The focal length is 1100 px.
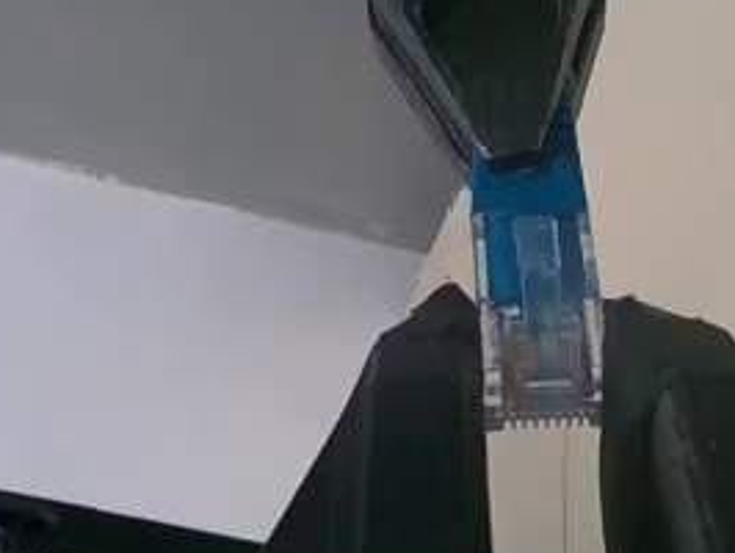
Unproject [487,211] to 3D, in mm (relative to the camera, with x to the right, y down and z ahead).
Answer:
(11, -6, 97)

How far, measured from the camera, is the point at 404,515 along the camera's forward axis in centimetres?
6.9

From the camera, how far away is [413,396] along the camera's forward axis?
8.0 cm

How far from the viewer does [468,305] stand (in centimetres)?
9.3

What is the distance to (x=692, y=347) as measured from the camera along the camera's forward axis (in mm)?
83

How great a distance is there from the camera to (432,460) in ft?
0.24

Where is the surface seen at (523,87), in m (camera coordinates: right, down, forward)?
(0.015, -0.018, 0.100)

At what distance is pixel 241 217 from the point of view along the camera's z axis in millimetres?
991

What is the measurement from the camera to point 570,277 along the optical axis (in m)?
0.09

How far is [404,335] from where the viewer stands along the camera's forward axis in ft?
0.29

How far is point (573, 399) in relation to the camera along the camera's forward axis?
0.09 metres
